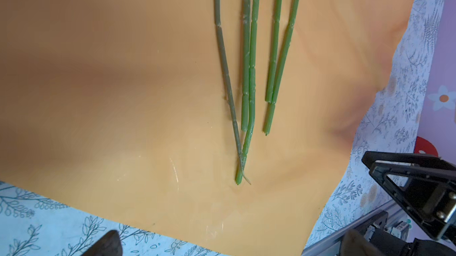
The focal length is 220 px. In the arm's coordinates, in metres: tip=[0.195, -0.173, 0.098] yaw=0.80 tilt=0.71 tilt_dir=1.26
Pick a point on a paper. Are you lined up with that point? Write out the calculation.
Paper: at (74, 101)
Spot straight below the gripper: (156, 169)
Gap right in the picture ≈ -0.044 m
Gap up in the picture ≈ 0.051 m
Picture right, in the arm's axes = (cos(yaw), sin(yaw)) = (cos(0.80), sin(0.80)) = (0.697, 0.717)
Picture up, in the arm's axes = (-sin(yaw), cos(yaw)) = (-0.717, 0.697)
Move = gap right × picture right + gap up × picture up = -0.044 × (0.697, 0.717) + 0.051 × (-0.717, 0.697) = (-0.067, 0.004) m
Goal = tip + move = (0.195, -0.173) + (-0.067, 0.004) = (0.128, -0.169) m
Distance to move = √((-0.067)² + 0.004²) = 0.067 m
Lined up (within 0.02 m)? 0.067 ≥ 0.02, so no
